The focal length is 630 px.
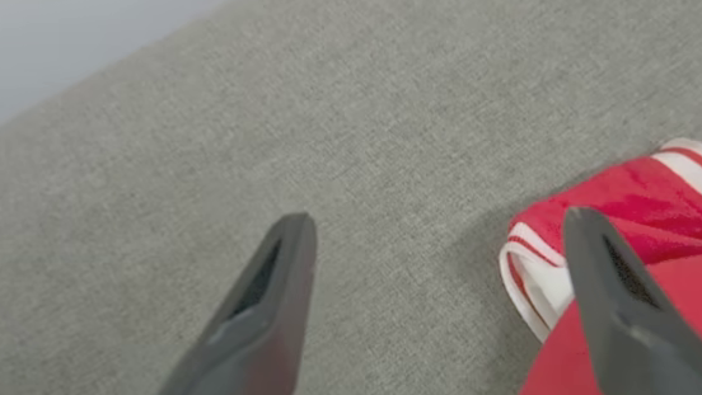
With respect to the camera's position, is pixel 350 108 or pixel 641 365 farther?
pixel 350 108

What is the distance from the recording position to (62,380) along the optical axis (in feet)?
0.827

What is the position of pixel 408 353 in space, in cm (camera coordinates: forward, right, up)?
(23.4, 2.1, -5.7)

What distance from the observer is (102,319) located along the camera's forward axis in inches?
10.22

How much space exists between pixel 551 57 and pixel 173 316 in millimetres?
197

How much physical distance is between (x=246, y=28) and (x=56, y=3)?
5.92 inches

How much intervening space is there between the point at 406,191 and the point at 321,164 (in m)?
0.040

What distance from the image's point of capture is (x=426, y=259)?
24.7 cm

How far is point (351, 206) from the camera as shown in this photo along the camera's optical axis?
0.863 ft

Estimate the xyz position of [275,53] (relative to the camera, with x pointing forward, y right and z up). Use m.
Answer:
(0.309, -0.037, 0.070)

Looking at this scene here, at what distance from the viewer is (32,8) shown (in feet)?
1.287

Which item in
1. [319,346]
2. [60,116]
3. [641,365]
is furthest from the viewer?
[60,116]

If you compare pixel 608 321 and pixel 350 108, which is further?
pixel 350 108

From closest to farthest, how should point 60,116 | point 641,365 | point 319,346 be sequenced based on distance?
point 641,365 → point 319,346 → point 60,116

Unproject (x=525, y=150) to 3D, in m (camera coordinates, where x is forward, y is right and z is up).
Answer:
(0.262, 0.075, 0.020)

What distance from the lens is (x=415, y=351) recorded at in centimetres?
23.4

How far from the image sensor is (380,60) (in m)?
0.298

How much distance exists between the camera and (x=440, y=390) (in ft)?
0.744

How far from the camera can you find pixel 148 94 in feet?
1.018

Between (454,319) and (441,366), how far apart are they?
0.057 ft

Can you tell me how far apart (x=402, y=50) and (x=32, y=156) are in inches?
6.91

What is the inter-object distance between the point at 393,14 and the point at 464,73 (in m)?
0.053
